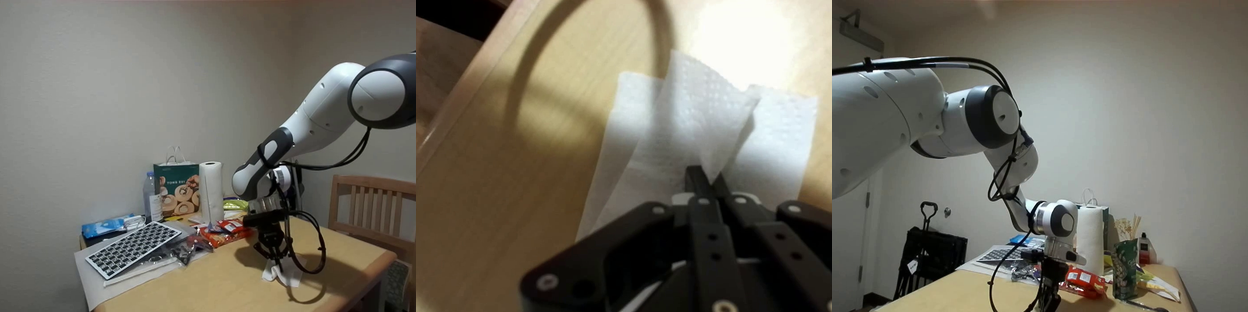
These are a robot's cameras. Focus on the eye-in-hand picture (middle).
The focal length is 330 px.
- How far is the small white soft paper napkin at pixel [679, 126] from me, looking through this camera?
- 17.2 cm
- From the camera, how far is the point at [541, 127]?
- 21.1 cm
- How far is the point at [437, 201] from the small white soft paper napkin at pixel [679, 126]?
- 18.3 cm
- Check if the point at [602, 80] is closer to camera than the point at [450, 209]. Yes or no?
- yes
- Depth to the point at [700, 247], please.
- 9.2 cm
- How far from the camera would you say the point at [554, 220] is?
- 21.0 cm
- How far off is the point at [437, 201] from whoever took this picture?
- 24.2 cm
